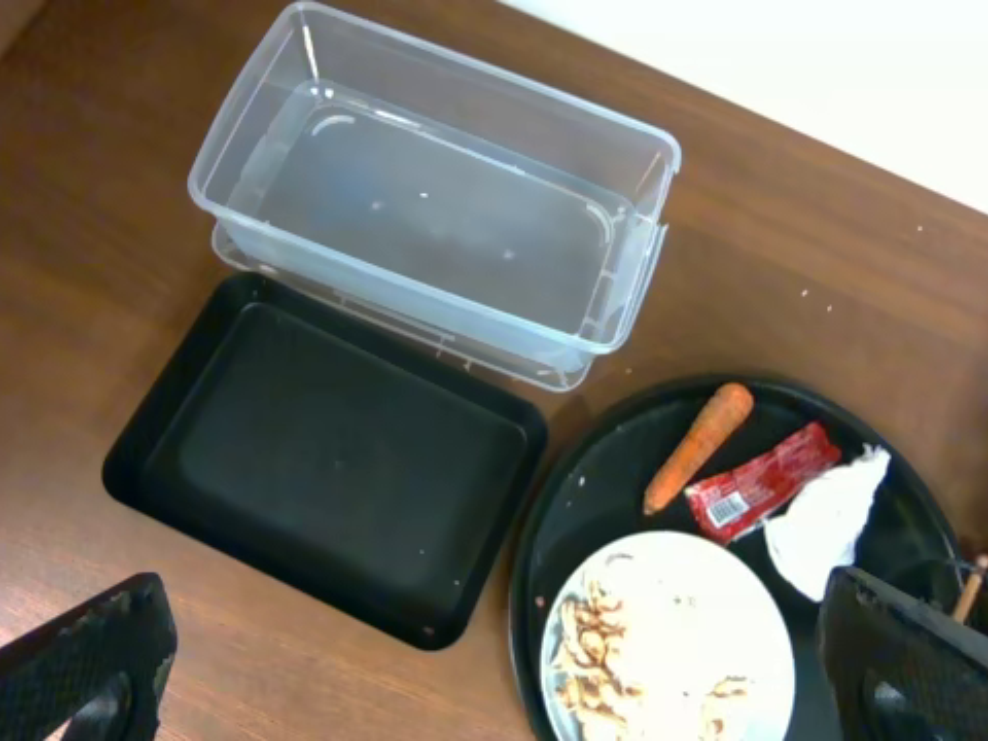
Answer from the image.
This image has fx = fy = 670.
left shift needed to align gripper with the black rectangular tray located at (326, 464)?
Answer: yes
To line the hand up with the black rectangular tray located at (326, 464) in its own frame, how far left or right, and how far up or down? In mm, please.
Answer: left: 133; down: 211
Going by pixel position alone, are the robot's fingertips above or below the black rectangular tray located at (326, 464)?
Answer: below
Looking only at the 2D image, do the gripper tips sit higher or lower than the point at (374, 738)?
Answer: higher
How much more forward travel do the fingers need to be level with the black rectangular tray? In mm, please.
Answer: 351
